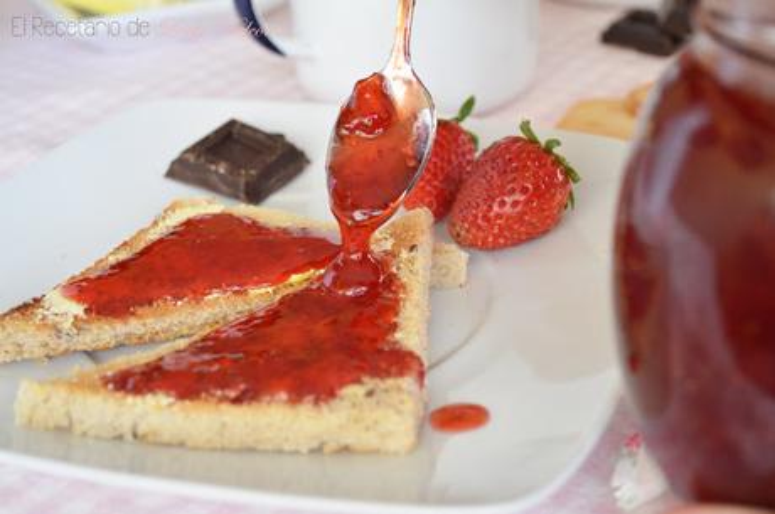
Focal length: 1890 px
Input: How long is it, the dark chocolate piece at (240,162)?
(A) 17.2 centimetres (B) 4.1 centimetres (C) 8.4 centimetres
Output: B
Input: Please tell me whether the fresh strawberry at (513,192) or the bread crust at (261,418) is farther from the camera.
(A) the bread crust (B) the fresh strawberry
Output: B
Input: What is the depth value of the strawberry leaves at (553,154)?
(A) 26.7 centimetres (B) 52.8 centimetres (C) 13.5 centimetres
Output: B
